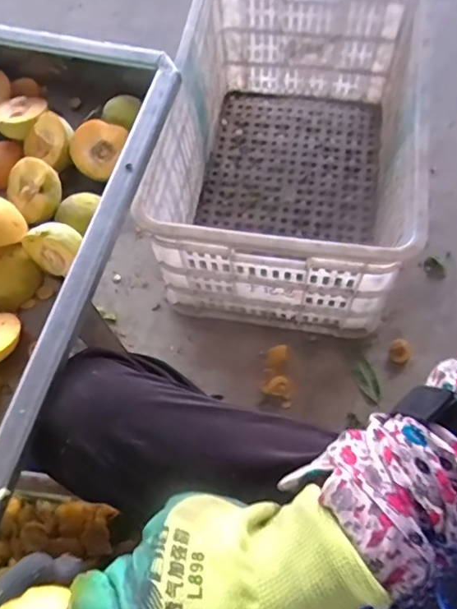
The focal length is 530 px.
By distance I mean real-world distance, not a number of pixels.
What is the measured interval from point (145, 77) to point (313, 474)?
41.9cm

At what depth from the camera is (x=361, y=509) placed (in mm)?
250

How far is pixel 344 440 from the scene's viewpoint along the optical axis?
29.6cm

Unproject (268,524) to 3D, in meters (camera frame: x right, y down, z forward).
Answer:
(0.021, 0.114, 0.276)

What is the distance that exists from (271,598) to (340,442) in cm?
9.1

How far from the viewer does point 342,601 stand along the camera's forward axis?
240 millimetres

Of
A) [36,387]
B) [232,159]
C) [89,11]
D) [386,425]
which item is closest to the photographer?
[386,425]

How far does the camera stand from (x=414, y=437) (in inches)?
10.41

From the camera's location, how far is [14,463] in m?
0.363

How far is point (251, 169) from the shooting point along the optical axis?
3.304ft

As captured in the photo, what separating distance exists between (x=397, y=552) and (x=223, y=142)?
91.7 cm

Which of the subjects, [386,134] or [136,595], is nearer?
[136,595]

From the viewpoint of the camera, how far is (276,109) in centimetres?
106.7

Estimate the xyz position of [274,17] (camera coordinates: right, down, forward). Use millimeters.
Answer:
(80, -497, 911)

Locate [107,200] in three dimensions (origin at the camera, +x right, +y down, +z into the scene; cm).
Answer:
(-10.2, -8.8, 44.5)

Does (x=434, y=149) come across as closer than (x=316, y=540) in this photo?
No

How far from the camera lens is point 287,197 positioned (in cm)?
97.1

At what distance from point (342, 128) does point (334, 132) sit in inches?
0.93

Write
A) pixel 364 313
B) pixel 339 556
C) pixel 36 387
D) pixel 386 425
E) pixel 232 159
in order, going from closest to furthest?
pixel 339 556, pixel 386 425, pixel 36 387, pixel 364 313, pixel 232 159

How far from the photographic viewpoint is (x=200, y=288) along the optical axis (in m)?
0.825

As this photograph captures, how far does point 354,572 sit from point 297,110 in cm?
96.8

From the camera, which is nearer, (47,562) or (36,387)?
(47,562)

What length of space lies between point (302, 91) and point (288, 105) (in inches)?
2.29
